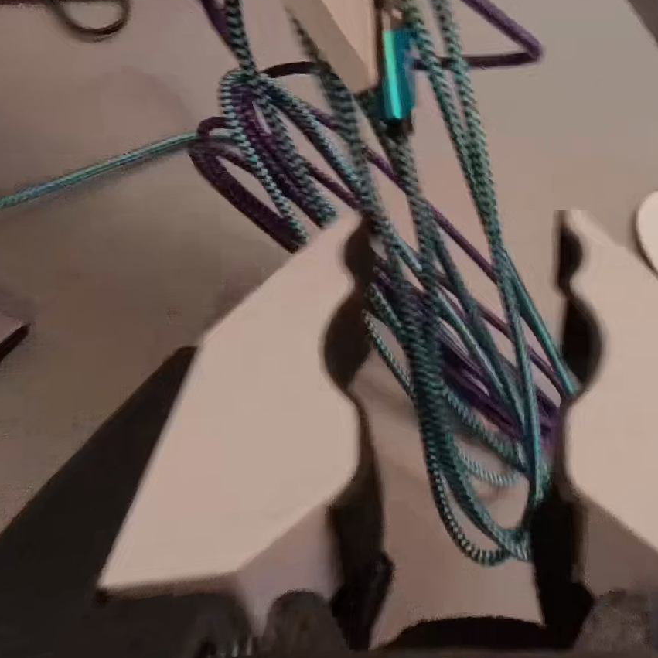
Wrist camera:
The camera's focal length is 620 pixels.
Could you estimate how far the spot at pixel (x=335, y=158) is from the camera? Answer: 19.3 centimeters
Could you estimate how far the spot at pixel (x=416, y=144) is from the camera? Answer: 27.5 centimeters
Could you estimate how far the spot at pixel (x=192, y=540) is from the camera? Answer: 7.2 centimeters
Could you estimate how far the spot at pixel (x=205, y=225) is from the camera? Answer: 24.3 centimeters
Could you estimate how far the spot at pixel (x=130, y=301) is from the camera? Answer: 22.8 centimeters
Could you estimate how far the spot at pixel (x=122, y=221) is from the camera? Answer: 23.9 centimeters
